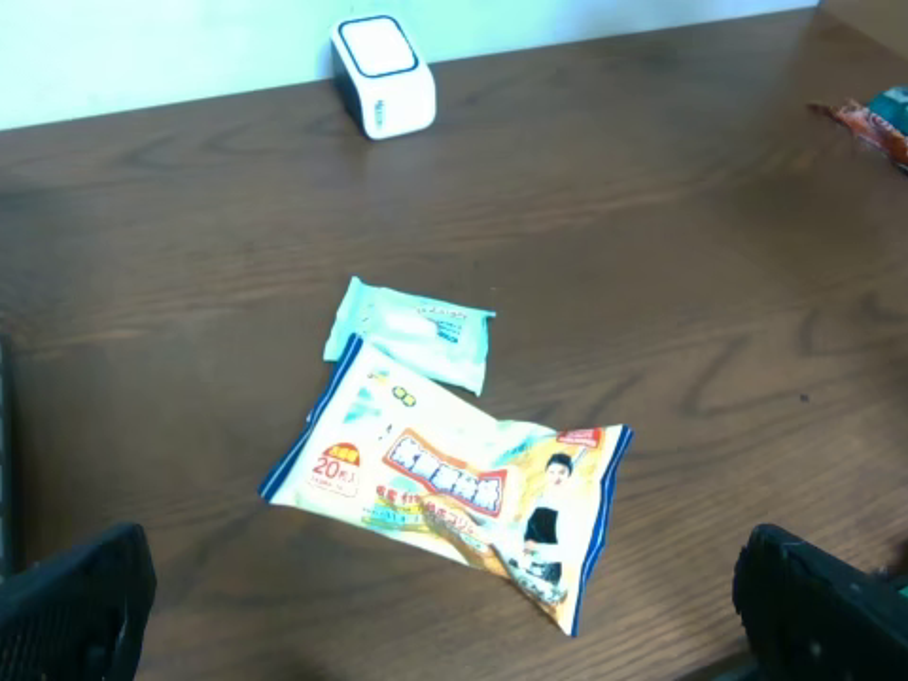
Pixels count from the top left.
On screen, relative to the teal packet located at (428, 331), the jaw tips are lower.
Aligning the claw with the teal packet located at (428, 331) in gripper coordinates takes 1.1 cm to the left and 14.7 cm down.
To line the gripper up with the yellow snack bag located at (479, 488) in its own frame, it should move 2.6 cm to the right and 19.9 cm down.
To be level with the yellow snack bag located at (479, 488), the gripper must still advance 25.7 cm.
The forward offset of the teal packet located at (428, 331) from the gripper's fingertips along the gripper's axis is 39.2 cm.
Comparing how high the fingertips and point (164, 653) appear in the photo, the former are higher.
